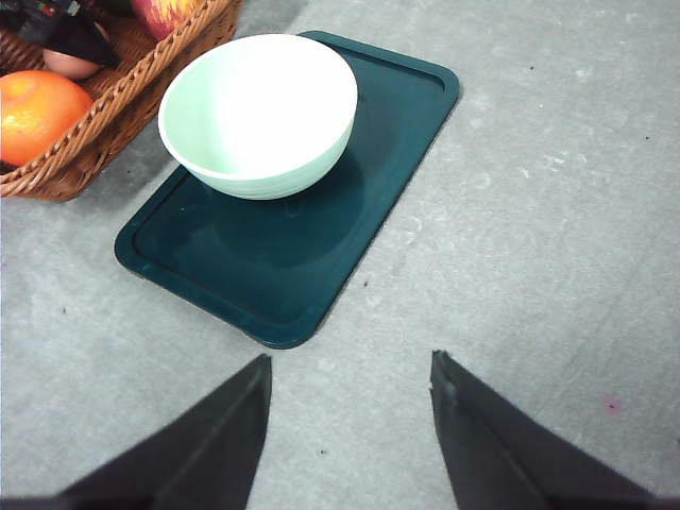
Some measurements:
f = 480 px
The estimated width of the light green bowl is 12 cm.
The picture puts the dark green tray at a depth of 32 cm.
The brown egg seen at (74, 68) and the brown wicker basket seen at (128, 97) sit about 11 cm from each other.
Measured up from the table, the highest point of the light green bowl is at 7 cm.
